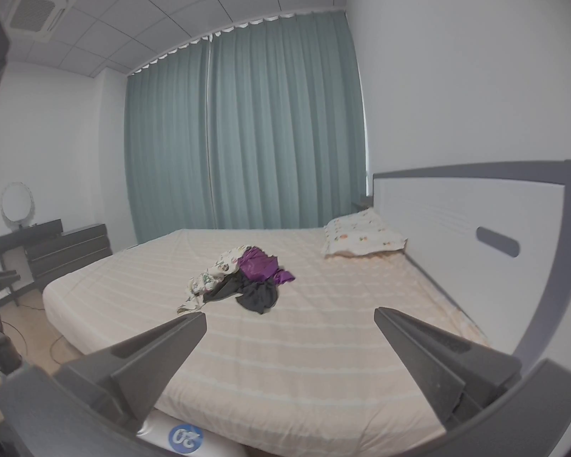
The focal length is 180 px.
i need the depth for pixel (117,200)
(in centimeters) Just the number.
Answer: 215.3
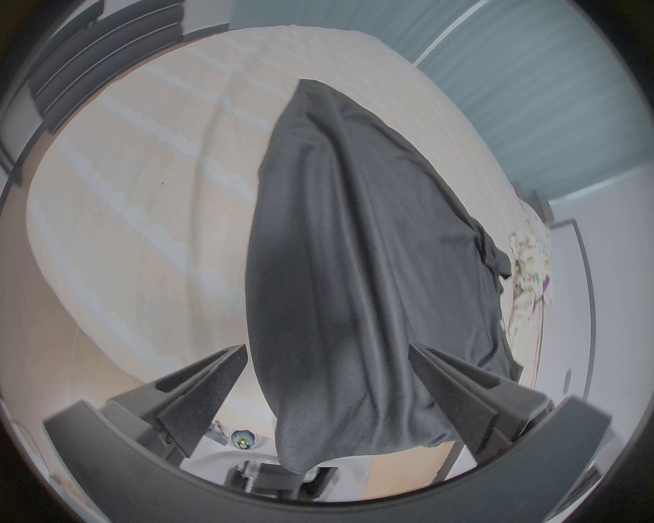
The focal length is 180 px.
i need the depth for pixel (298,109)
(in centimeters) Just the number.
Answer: 17.5
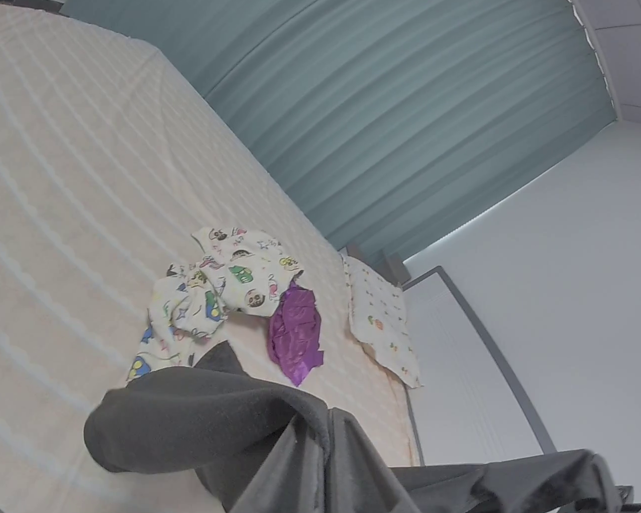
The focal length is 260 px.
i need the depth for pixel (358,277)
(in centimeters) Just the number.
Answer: 126.6
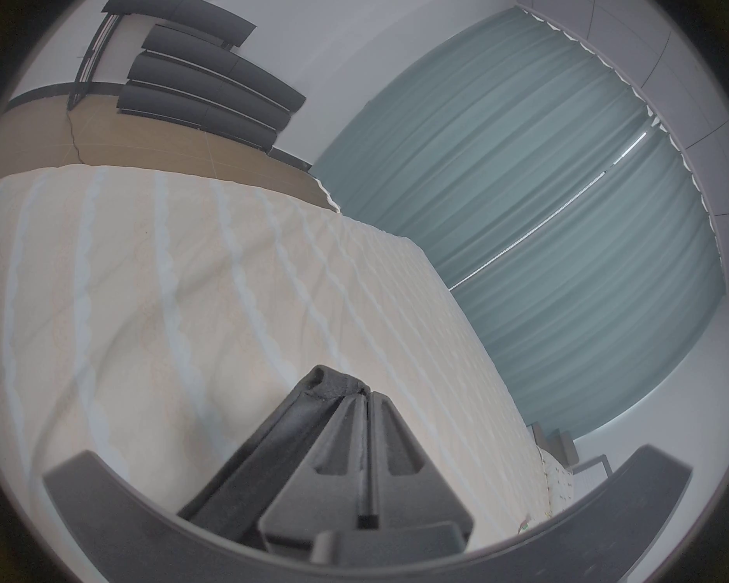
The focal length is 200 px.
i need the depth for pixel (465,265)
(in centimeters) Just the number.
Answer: 126.8
